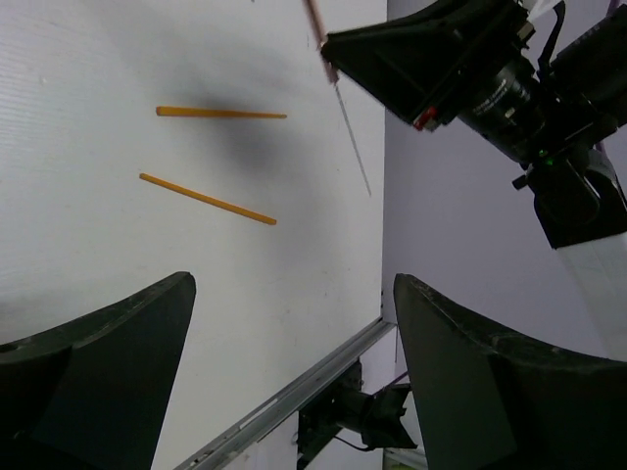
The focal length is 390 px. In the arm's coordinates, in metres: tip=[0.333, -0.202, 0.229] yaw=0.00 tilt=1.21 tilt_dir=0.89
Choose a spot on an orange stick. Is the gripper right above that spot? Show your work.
Orange stick: pixel (265, 219)
Going straight down, the gripper lands at: (32, 252)
Gap right in the picture ≈ 0.244 m
Gap up in the picture ≈ 0.020 m
Picture right, in the arm's axes = (cos(yaw), sin(yaw)) = (cos(0.00), sin(0.00)) = (1.000, 0.000)
Picture up, in the arm's axes = (-sin(yaw), cos(yaw)) = (0.000, 1.000)
Move = gap right * picture right + gap up * picture up = 0.244 * (1.000, 0.000) + 0.020 * (0.000, 1.000) = (0.244, 0.020) m
Target = tip + move = (0.333, -0.202) + (0.244, 0.020) = (0.577, -0.182) m
Length of the move = sqrt(0.244^2 + 0.020^2) = 0.245 m
Lined up (within 0.02 m)? 0.245 >= 0.02, so no
